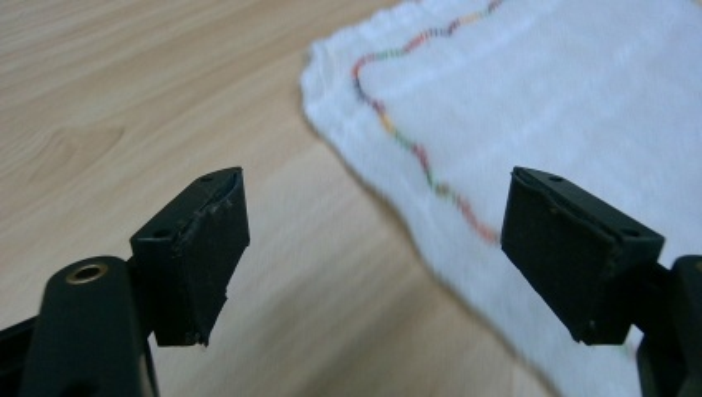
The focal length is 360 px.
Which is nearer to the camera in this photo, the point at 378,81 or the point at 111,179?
the point at 111,179

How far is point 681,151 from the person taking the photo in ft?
0.55

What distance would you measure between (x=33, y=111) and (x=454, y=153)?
0.610ft

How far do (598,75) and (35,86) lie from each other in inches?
10.94

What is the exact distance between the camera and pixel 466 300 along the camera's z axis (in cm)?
12.7

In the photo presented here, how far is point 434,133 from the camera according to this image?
16.4 centimetres

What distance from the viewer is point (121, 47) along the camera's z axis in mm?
179

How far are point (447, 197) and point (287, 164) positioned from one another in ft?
0.22

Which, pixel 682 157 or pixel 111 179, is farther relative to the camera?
pixel 682 157

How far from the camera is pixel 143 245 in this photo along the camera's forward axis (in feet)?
0.22

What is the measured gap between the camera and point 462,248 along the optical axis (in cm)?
13.7

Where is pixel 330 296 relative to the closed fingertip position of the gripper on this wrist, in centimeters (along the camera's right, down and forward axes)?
(-1.7, 3.2, 1.3)

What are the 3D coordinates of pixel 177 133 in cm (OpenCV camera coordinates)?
(-7.5, -2.9, 15.5)

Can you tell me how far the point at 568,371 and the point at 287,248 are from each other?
10.4 cm

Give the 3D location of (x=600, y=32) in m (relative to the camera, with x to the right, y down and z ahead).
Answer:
(0.145, -0.097, 0.207)

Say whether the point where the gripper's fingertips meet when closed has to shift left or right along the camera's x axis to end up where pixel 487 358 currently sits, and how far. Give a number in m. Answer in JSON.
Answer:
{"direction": "right", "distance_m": 0.035}

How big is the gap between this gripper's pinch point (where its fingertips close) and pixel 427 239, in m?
0.04

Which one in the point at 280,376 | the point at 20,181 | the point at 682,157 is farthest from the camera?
the point at 682,157

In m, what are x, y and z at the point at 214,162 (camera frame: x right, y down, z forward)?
(-0.057, -0.015, 0.149)

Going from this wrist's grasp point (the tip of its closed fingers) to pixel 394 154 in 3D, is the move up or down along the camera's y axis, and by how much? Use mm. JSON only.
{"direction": "up", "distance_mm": 21}

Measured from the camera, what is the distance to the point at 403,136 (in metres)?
0.16

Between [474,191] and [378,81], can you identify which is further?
[378,81]

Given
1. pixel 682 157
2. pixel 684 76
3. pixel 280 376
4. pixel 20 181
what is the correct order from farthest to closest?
pixel 684 76 > pixel 682 157 > pixel 20 181 > pixel 280 376

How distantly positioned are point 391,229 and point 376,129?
0.05m

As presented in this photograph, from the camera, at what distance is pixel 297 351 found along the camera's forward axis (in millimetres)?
116

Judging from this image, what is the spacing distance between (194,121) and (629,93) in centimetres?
21.6

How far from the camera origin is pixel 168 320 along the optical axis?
7.1 centimetres
